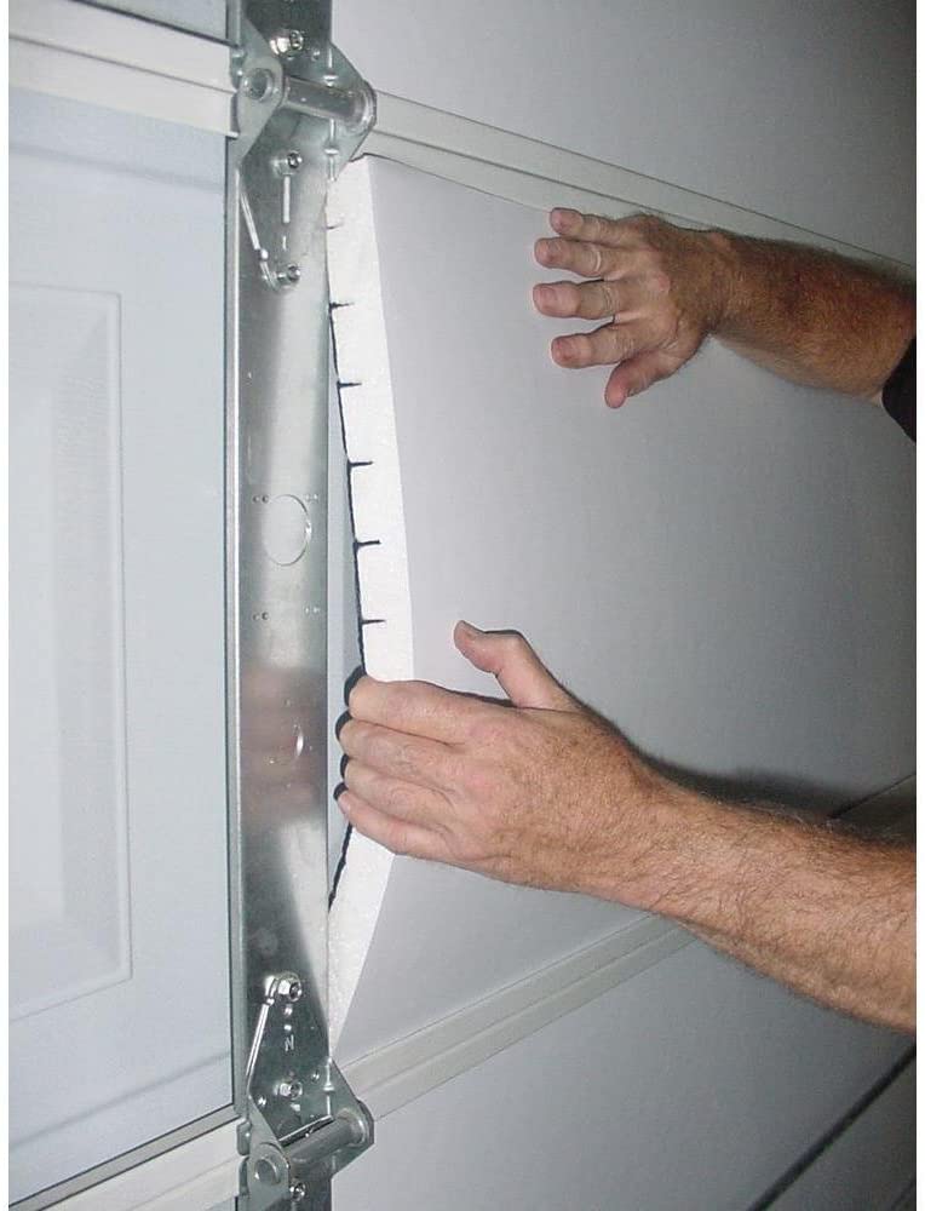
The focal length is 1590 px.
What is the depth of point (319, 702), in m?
0.862
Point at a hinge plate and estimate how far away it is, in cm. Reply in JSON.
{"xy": [296, 138], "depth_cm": 81.4}
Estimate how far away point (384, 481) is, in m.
0.834
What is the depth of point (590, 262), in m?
0.965
